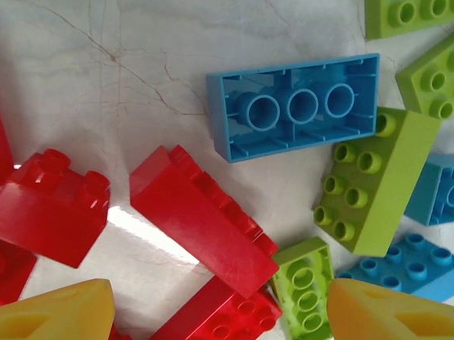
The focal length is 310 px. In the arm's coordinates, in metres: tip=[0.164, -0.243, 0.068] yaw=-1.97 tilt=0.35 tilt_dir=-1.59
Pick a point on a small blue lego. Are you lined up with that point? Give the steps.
Small blue lego: at (442, 195)
Spot straight below the gripper: (201, 258)
Error right in the picture: about 0.125 m
Error up in the picture: about 0.006 m
Picture right, in the arm's axes = (cos(yaw), sin(yaw)) = (cos(-1.97), sin(-1.97)) = (-0.389, -0.921)
Picture up, in the arm's axes = (-sin(yaw), cos(yaw)) = (0.921, -0.389)
Move = error right * picture right + error up * picture up = 0.125 * (-0.389, -0.921) + 0.006 * (0.921, -0.389) = (-0.043, -0.117) m
Goal = tip + move = (0.164, -0.243) + (-0.043, -0.117) = (0.121, -0.360) m
Distance to move = sqrt((-0.043)^2 + (-0.117)^2) = 0.125 m
Lined up (within 0.02 m)? 0.125 >= 0.02, so no
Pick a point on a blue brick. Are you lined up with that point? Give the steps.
Blue brick: at (275, 109)
Spot straight below the gripper: (201, 258)
Error right in the picture: about 0.032 m
Error up in the picture: about 0.051 m
Picture right, in the arm's axes = (cos(yaw), sin(yaw)) = (cos(-1.97), sin(-1.97)) = (-0.389, -0.921)
Picture up, in the arm's axes = (-sin(yaw), cos(yaw)) = (0.921, -0.389)
Move = error right * picture right + error up * picture up = 0.032 * (-0.389, -0.921) + 0.051 * (0.921, -0.389) = (0.035, -0.049) m
Goal = tip + move = (0.164, -0.243) + (0.035, -0.049) = (0.199, -0.292) m
Distance to move = sqrt(0.035^2 + (-0.049)^2) = 0.060 m
Lined up (within 0.02 m)? 0.060 >= 0.02, so no
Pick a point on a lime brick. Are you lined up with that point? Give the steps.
Lime brick: at (369, 185)
Spot straight below the gripper: (201, 258)
Error right in the picture: about 0.075 m
Error up in the picture: about 0.018 m
Picture right, in the arm's axes = (cos(yaw), sin(yaw)) = (cos(-1.97), sin(-1.97)) = (-0.389, -0.921)
Picture up, in the arm's axes = (-sin(yaw), cos(yaw)) = (0.921, -0.389)
Move = error right * picture right + error up * picture up = 0.075 * (-0.389, -0.921) + 0.018 * (0.921, -0.389) = (-0.013, -0.076) m
Goal = tip + move = (0.164, -0.243) + (-0.013, -0.076) = (0.151, -0.319) m
Distance to move = sqrt((-0.013)^2 + (-0.076)^2) = 0.077 m
Lined up (within 0.02 m)? 0.077 >= 0.02, so no
